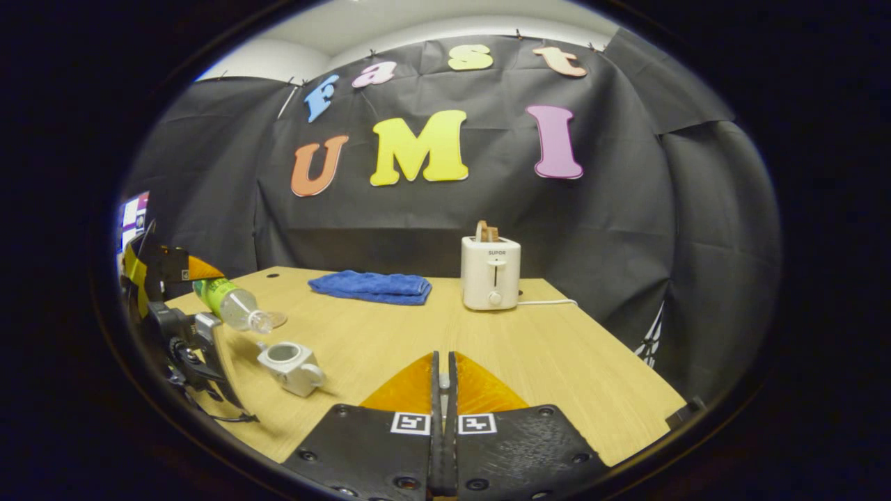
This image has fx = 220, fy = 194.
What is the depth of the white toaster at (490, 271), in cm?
49.3
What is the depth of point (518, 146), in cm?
60.5
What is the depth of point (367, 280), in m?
0.651
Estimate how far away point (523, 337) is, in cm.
35.4
